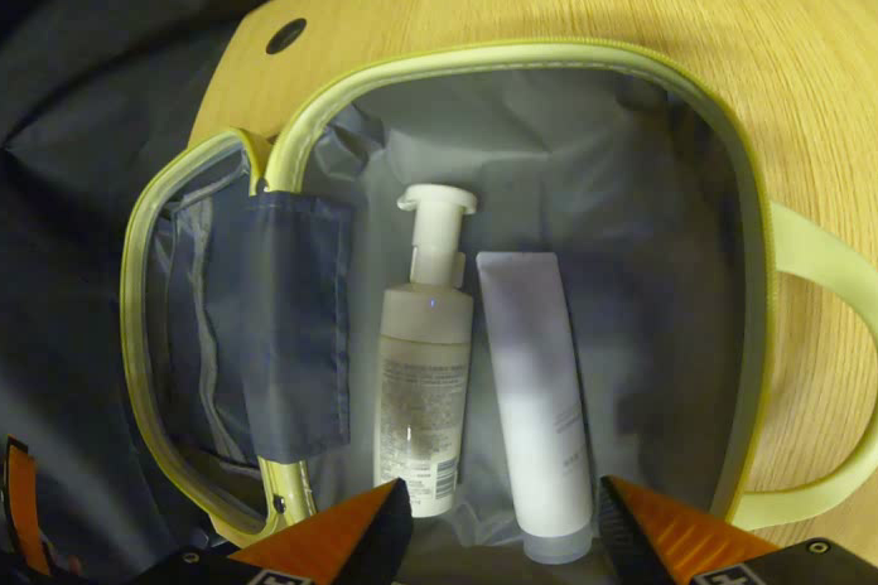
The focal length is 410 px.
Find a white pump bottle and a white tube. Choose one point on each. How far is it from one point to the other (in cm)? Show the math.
White pump bottle: at (427, 353), depth: about 18.1 cm
White tube: at (540, 391), depth: about 17.5 cm
Gap in the image plane: about 5.4 cm
Depth gap = 18.1 - 17.5 = 0.6 cm
Distance = sqrt(gap in the image plane^2 + depth gap^2) = sqrt(5.4^2 + 0.6^2) = 5.4 cm
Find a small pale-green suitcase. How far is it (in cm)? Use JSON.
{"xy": [751, 265], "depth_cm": 11.1}
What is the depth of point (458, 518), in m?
0.216
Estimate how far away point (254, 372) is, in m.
0.177
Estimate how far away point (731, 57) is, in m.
0.160
